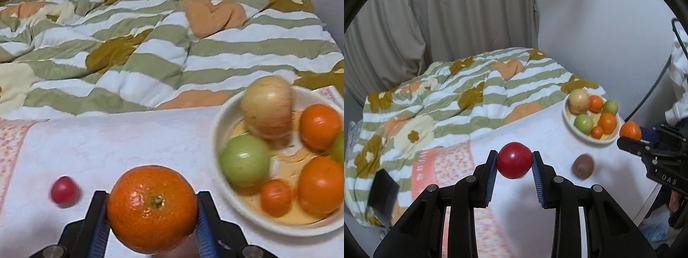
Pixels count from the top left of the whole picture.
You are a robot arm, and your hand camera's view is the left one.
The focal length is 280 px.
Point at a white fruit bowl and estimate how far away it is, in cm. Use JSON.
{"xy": [296, 231], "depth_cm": 22.0}
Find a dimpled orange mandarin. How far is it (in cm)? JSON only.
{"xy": [153, 214], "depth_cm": 9.6}
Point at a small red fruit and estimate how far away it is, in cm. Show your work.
Pixel: (63, 191)
Edges: (54, 181), (76, 204)
Apparent size = sqrt((76 - 54)**2 + (204 - 181)**2) = 32 px
Physical size ~ 3.5 cm
Distance = focal length * physical size / apparent size = 280 * 3.5 / 32 = 30.6 cm
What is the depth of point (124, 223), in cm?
9.7
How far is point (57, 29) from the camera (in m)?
0.856
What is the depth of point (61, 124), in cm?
39.0
